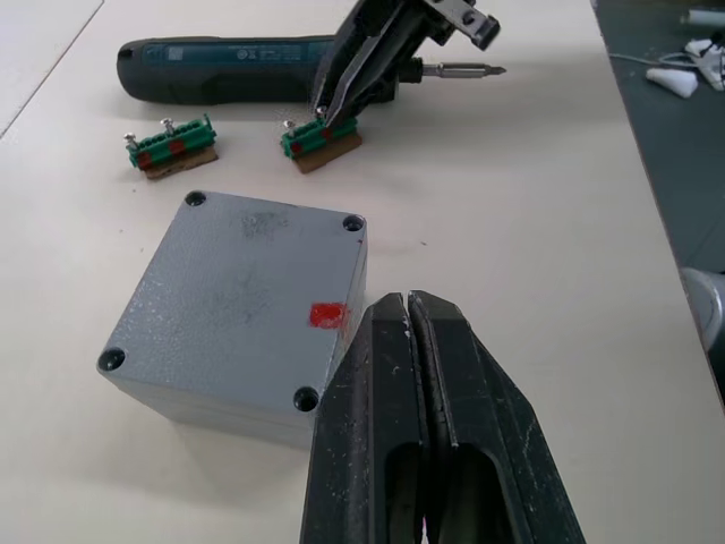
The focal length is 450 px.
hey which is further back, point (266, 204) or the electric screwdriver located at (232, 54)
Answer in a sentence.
The electric screwdriver located at (232, 54) sits farther back.
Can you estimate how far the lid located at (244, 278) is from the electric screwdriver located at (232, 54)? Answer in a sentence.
I get 16.4 cm.
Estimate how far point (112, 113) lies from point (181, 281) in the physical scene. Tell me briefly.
19.0 cm
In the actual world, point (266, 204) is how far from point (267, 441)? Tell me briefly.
Looks like 9.0 cm.
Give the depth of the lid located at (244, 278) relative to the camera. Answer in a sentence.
The lid located at (244, 278) sits about 14.9 cm away.
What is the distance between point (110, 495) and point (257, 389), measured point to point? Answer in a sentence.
That's roughly 8.6 cm.
